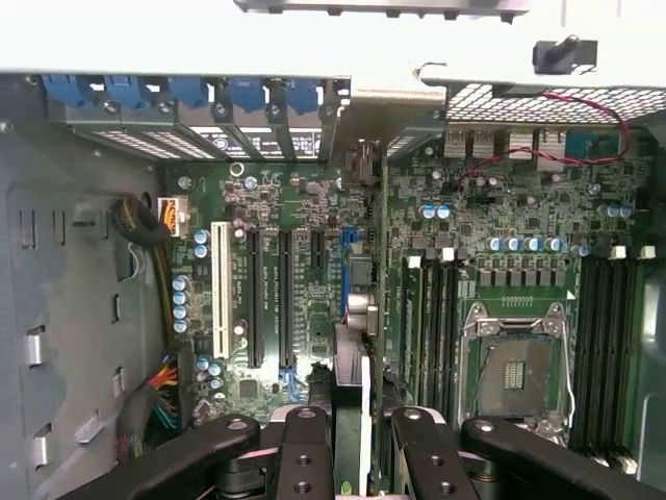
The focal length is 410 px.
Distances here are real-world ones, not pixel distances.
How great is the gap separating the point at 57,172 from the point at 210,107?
66 millimetres

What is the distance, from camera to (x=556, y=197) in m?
0.273

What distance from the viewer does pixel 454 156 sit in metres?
0.252

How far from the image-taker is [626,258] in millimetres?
273

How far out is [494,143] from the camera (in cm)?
25.2

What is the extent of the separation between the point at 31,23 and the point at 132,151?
10.8 centimetres

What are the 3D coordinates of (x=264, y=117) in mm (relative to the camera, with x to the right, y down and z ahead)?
(-26, -52, 156)

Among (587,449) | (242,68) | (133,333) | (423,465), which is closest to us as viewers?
(423,465)

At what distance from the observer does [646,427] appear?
28.2 centimetres

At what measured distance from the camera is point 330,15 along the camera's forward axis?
27.6cm

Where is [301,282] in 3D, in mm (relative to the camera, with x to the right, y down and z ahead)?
(-20, 18, 270)

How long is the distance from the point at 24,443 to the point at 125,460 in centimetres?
7.4

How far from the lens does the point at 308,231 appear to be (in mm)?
267

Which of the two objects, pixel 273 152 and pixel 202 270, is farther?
pixel 202 270

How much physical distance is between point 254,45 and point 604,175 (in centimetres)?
26.1

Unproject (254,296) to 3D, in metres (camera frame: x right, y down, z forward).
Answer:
(-0.050, 0.027, 0.266)

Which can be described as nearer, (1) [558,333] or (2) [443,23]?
(2) [443,23]

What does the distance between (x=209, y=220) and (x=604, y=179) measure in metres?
0.264

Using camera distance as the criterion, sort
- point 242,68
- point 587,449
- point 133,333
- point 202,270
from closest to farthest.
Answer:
point 242,68
point 133,333
point 202,270
point 587,449

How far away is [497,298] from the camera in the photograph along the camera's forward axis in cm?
27.7

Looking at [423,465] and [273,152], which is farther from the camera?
[273,152]

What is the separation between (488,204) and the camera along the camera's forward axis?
0.262 m
